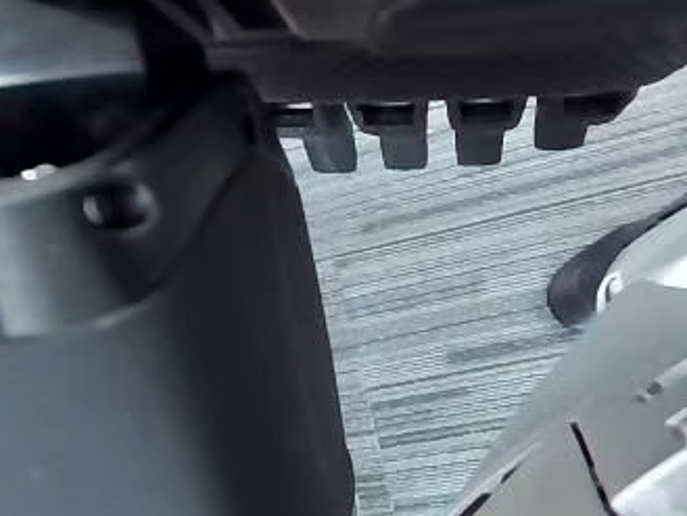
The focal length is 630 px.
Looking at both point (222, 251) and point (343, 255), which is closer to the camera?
point (222, 251)

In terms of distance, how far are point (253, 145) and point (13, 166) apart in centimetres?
2.0

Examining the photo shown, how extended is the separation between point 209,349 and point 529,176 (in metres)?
0.548

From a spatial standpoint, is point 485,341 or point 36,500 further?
point 485,341

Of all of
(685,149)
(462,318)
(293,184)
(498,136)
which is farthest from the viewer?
(462,318)

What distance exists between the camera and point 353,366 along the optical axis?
0.630 metres

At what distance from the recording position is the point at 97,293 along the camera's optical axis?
0.160 feet

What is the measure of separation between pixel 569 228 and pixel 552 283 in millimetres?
52

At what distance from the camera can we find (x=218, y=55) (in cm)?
6.2

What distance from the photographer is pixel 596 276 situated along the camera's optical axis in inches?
19.93

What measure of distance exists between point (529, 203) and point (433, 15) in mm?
538

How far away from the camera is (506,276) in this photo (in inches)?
22.64

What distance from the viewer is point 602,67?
0.068m

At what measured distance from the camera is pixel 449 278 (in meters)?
0.594

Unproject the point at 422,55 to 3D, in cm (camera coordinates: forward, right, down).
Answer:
(6.3, 0.8, -2.0)

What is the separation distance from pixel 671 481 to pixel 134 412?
6.3 cm

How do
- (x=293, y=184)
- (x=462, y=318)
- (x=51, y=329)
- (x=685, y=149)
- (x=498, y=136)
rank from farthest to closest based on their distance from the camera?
(x=462, y=318) → (x=685, y=149) → (x=498, y=136) → (x=293, y=184) → (x=51, y=329)

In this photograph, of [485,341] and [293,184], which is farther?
[485,341]

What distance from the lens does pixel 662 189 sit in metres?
0.523

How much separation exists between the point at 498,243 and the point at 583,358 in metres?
0.465

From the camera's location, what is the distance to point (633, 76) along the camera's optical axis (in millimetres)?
74

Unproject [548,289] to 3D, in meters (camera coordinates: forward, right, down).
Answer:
(0.557, 0.186, 0.029)

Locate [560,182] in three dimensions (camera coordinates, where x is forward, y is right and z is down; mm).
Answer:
(554, 197, -68)
